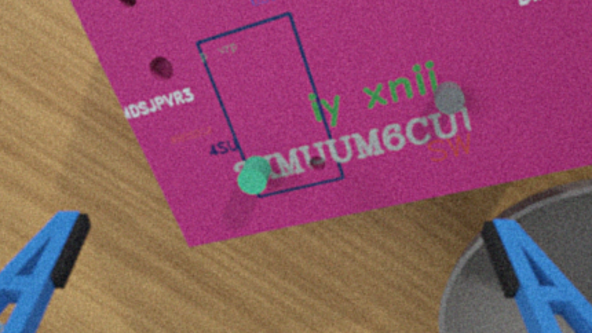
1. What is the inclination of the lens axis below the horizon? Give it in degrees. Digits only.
62
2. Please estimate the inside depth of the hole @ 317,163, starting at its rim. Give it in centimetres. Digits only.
0.4
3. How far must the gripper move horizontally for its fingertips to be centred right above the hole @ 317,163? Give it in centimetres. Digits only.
4.3
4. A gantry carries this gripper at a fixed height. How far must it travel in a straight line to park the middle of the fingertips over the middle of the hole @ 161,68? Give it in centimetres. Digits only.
7.2
